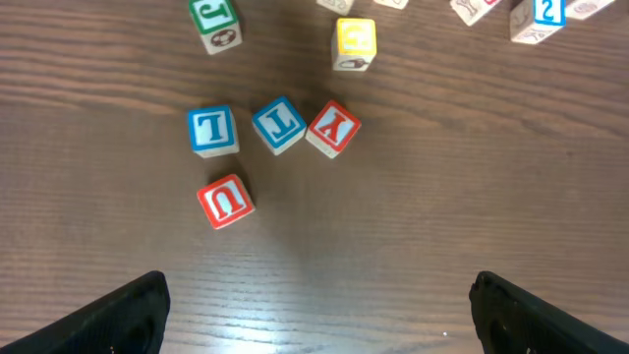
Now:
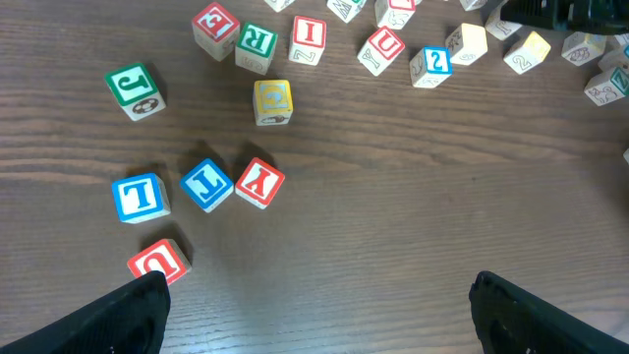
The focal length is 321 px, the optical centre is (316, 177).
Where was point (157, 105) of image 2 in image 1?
[235, 39]
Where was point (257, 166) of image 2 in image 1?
[332, 110]
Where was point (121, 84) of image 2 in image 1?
[202, 11]
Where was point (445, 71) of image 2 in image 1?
[557, 22]
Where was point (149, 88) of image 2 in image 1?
[229, 17]
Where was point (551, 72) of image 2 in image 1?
out of view
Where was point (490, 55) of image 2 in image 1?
[613, 9]
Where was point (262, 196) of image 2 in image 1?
[335, 142]
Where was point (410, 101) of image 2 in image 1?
[505, 58]
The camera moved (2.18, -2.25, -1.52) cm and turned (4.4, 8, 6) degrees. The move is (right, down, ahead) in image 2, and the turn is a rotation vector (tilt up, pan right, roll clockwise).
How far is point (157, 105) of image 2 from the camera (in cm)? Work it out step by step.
Match in image 1: (235, 39)
Lens distortion: small
Without the rotation = (235, 39) rotated by (-4.4, -8, -6) degrees = (175, 73)
Disparity in y = 73 - 105 = -32 px
Pixels from centre = 73 - 177 = -104 px
Depth = (focal length * move down - pixels from centre * move ahead) / disparity = (321 * (-2.25) - (-104) * (-1.52)) / (-32) = (-722.25 - 158.08) / (-32) = -880.33 / (-32) = 27.5 cm
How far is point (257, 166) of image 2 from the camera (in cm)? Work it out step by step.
Match in image 1: (332, 110)
Lens distortion: small
Without the rotation = (332, 110) rotated by (-4.4, -8, -6) degrees = (281, 136)
Disparity in y = 136 - 166 = -30 px
Pixels from centre = 136 - 177 = -41 px
Depth = (focal length * move down - pixels from centre * move ahead) / disparity = (321 * (-2.25) - (-41) * (-1.52)) / (-30) = (-722.25 - 62.32) / (-30) = -784.57 / (-30) = 26.2 cm
